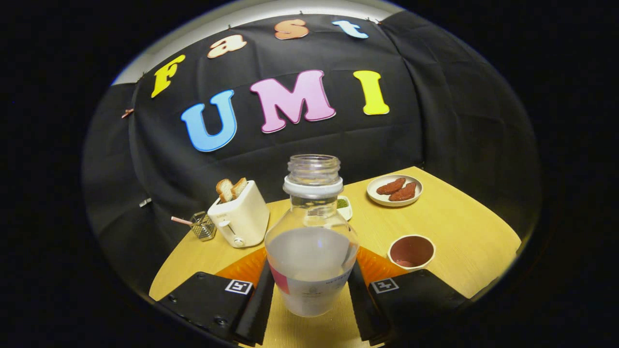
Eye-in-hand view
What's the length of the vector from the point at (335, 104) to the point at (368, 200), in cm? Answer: 52.3 cm or so.
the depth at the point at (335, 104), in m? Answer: Approximately 0.673 m.
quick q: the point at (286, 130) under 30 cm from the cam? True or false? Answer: False.
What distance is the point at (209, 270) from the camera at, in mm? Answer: It's about 312 mm away.
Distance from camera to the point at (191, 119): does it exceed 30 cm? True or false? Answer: True.
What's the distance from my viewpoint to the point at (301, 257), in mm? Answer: About 79 mm.
